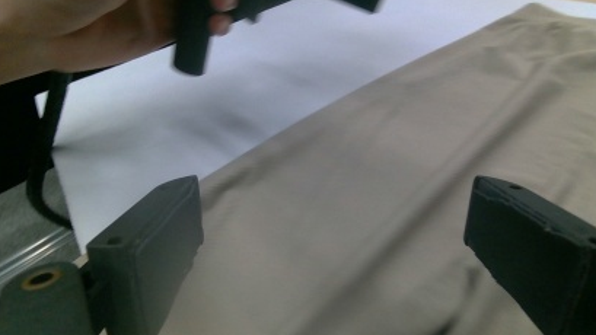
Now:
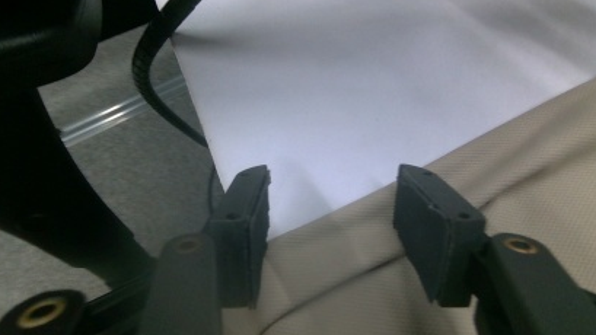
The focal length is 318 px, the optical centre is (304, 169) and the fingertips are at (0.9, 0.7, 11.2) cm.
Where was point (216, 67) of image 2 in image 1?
[93, 164]
